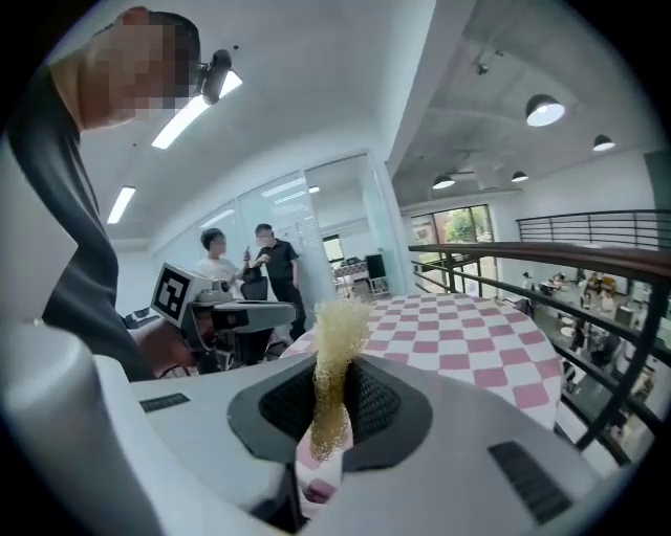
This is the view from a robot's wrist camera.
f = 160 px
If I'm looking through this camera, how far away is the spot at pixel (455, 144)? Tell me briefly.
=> Roughly 2.37 metres.
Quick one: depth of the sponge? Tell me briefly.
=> 0.08 metres.
